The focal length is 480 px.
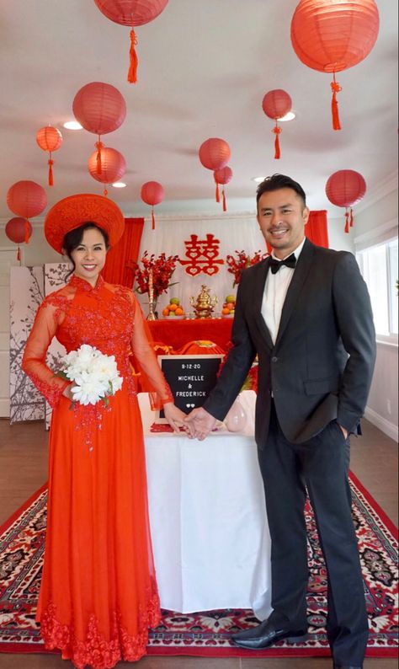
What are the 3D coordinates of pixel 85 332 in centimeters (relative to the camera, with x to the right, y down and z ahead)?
(-41, -1, 171)

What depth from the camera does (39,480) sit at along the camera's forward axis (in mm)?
3916

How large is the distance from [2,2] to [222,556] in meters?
2.64

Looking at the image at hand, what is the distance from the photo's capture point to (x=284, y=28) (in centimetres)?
245

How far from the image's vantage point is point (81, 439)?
1691 millimetres

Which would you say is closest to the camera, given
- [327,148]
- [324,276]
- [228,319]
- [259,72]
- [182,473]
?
[324,276]

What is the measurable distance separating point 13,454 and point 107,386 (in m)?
3.60

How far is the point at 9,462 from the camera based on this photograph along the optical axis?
4391 millimetres

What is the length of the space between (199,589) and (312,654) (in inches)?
19.1

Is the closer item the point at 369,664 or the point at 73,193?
the point at 369,664

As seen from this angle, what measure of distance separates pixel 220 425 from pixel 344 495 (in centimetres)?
60

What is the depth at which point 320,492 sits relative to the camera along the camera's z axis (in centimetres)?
157

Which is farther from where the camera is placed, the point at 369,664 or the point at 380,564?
the point at 380,564

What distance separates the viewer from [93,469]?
171cm

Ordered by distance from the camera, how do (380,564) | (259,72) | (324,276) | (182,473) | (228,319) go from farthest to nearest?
(228,319), (259,72), (380,564), (182,473), (324,276)

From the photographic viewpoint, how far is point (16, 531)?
2996 millimetres

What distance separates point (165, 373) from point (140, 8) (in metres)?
1.30

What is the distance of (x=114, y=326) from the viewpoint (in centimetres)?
175

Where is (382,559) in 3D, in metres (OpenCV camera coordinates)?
(0.94, 1.16, 2.47)

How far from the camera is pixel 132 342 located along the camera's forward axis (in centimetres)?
189

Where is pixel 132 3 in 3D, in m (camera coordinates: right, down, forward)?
(-0.22, -1.08, 1.56)

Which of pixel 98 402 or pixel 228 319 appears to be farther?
pixel 228 319

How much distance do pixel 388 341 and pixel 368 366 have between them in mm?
3917
